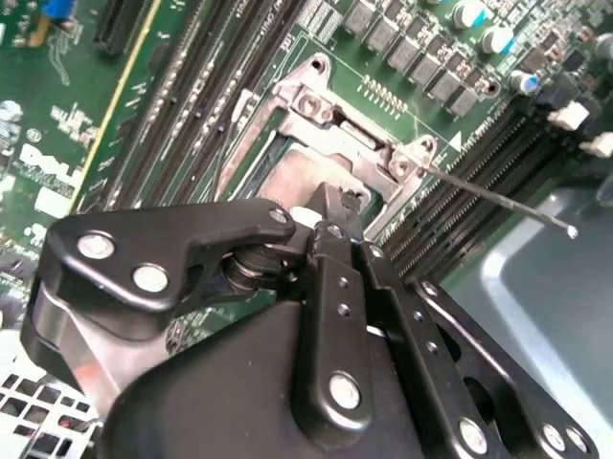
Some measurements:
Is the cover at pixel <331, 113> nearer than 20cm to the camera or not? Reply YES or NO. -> YES
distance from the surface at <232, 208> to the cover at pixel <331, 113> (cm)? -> 7
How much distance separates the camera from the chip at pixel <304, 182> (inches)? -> 6
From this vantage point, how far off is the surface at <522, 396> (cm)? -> 9
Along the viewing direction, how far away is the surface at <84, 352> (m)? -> 0.07
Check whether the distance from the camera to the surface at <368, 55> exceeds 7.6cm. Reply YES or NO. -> YES
